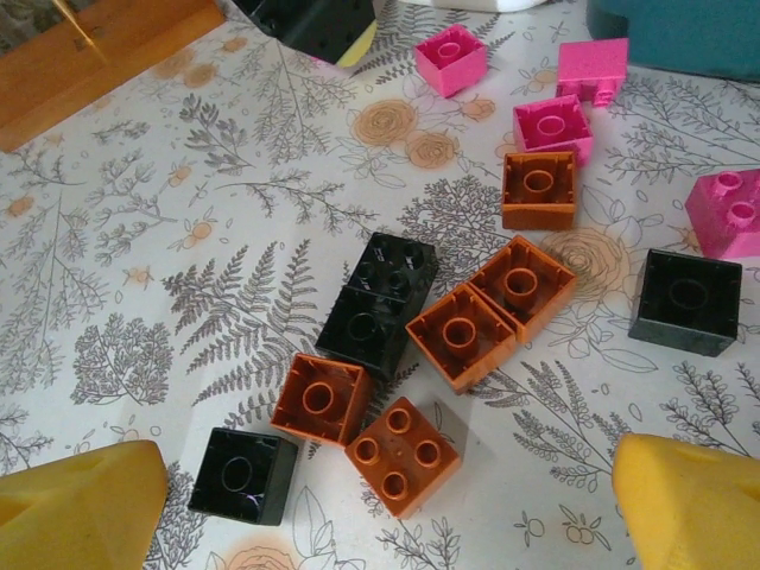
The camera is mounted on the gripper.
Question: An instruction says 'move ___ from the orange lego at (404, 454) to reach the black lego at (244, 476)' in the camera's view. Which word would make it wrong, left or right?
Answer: Right.

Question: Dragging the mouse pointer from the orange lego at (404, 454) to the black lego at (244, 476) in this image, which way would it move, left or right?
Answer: Left.

